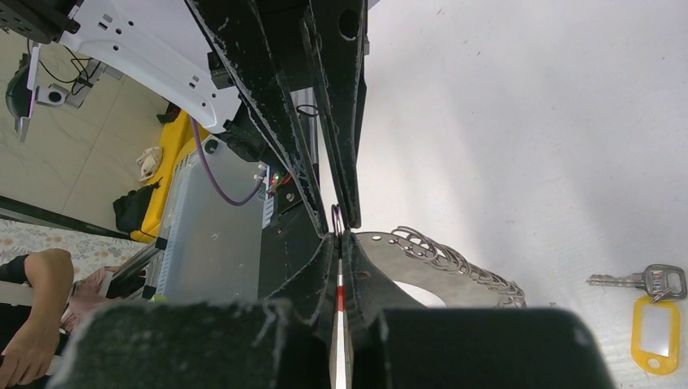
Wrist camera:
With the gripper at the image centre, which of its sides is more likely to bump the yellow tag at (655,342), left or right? right
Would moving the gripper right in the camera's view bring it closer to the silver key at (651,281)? yes
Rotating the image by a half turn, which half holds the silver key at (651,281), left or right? left
